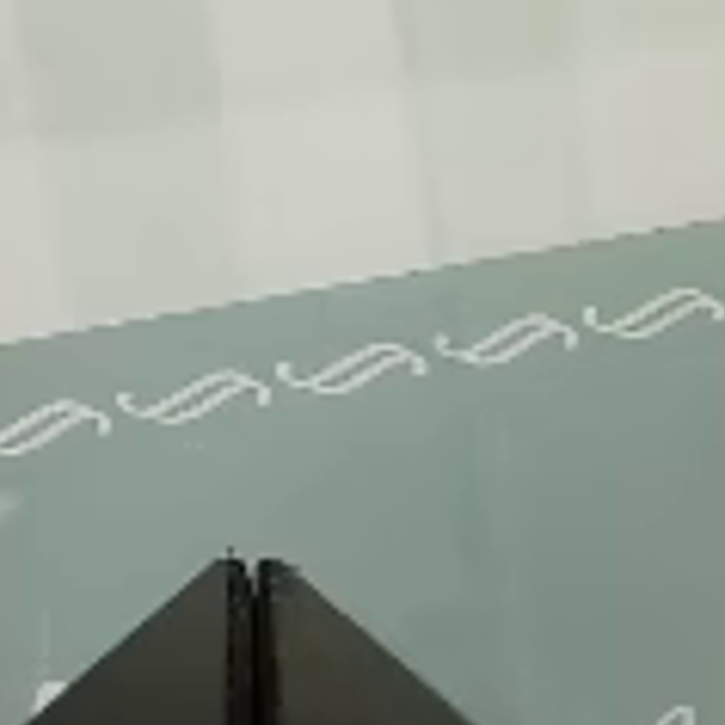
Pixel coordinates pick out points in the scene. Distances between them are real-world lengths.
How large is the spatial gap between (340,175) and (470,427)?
2.42 inches

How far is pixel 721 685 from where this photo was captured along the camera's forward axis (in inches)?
13.46

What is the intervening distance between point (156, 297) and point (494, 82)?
0.278ft

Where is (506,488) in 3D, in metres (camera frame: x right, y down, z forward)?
(0.032, 0.028, 0.326)

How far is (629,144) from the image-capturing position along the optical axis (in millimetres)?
324

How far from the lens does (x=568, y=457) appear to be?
328 mm

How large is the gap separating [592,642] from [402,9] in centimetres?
14.5

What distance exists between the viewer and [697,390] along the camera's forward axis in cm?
33.4

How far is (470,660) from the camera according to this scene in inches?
12.93

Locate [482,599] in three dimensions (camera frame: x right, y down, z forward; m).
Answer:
(0.026, 0.052, 0.328)

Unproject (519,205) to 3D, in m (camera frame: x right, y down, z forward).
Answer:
(0.034, -0.034, 0.320)

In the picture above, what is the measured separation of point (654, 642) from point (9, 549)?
14.5 cm

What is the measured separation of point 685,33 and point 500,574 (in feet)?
0.41

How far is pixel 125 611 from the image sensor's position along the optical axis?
0.31 m

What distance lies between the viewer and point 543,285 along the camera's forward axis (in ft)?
1.06

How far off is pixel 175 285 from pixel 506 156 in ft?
0.25

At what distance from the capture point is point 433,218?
0.32 m

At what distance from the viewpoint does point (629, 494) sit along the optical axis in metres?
0.33
